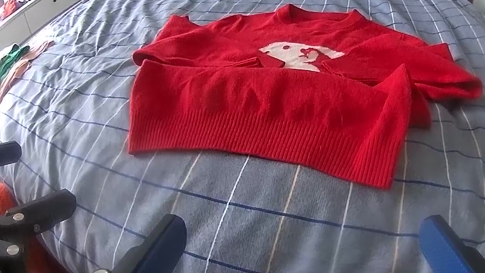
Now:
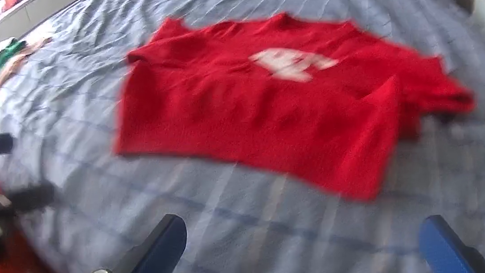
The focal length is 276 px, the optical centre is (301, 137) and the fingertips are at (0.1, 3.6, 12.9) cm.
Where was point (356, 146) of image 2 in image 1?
[370, 136]
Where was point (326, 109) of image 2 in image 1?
[337, 100]
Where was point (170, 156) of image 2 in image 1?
[185, 152]
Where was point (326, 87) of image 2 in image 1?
[336, 78]
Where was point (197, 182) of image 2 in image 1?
[214, 177]
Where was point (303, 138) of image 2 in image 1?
[317, 130]
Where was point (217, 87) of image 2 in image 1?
[227, 82]
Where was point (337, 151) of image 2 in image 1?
[351, 141]
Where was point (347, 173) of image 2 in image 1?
[362, 162]
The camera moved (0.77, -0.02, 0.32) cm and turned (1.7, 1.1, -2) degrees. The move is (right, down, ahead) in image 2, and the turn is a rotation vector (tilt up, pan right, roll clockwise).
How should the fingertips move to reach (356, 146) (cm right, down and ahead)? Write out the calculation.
In image 1: (370, 136)
Lens distortion: small
Without the rotation = (370, 136) rotated by (-1.7, -1.1, 2) degrees = (364, 146)
Shift in x = 364 − 356 = 8 px, too small to triangulate
Estimated depth ≈ 25.6 cm
Right of the camera = (x − centre x) × depth / focal length = (356 − 301) × 25.6 / 276 = 5.1 cm
Down from the camera = (y − centre y) × depth / focal length = (146 − 137) × 25.6 / 276 = 0.8 cm
Offset = (right, down, depth) − fingertips = (5.1, 0.8, 25.6) − (0.1, 3.6, 12.9) = (5.0, -2.8, 12.7) cm
Is that point where the fingertips would close? no
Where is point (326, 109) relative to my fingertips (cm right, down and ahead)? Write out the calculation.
In image 1: (337, 100)
Lens distortion: small
Without the rotation = (337, 100) rotated by (-1.7, -1.1, 2) degrees = (333, 110)
Shift in x = 333 − 326 = 7 px, too small to triangulate
Estimated depth ≈ 29.0 cm
Right of the camera = (x − centre x) × depth / focal length = (326 − 301) × 29.0 / 276 = 2.6 cm
Down from the camera = (y − centre y) × depth / focal length = (109 − 137) × 29.0 / 276 = -2.9 cm
Offset = (right, down, depth) − fingertips = (2.6, -2.9, 29.0) − (0.1, 3.6, 12.9) = (2.5, -6.5, 16.1) cm
Is that point where the fingertips would close? no
